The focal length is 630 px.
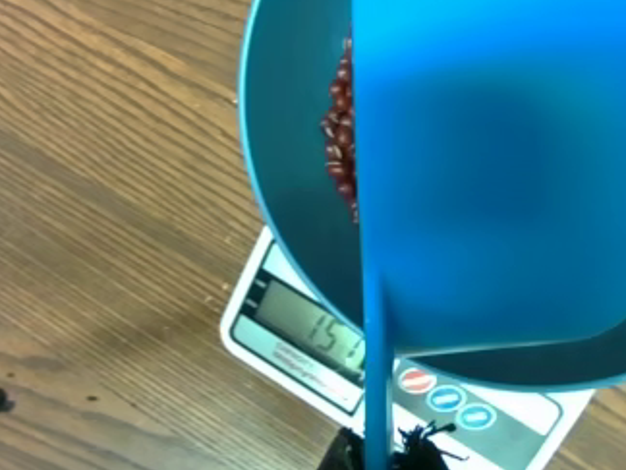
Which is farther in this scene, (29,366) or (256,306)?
(29,366)

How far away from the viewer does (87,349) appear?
13.15 inches

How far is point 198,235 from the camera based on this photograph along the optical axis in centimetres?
31.1

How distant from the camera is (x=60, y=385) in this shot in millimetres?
340

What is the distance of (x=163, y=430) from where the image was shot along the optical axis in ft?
1.058

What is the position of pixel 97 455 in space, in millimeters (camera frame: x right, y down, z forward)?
(-108, 112, 335)

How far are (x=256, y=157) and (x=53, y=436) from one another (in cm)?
23.0

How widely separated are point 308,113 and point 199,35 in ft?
0.384

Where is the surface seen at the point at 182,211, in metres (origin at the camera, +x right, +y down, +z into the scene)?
(-0.061, -0.011, 0.313)

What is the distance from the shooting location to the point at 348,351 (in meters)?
0.272

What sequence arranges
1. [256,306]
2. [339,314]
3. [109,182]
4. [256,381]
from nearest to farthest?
[339,314]
[256,306]
[256,381]
[109,182]

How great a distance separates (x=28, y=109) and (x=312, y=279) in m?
0.222

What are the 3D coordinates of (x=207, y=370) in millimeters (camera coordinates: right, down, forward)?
(-50, 66, 313)

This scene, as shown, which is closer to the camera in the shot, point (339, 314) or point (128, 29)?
point (339, 314)

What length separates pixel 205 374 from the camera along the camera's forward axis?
1.028 ft

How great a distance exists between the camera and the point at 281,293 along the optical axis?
279 millimetres

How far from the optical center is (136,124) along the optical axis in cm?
31.9

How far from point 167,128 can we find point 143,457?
16.4 cm

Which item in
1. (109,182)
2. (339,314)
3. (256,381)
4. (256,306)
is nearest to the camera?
(339,314)

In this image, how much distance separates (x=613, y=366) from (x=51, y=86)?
0.963 feet

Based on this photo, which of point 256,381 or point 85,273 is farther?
point 85,273

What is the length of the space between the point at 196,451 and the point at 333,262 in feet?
0.546

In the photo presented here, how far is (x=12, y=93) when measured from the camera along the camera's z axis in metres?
0.341
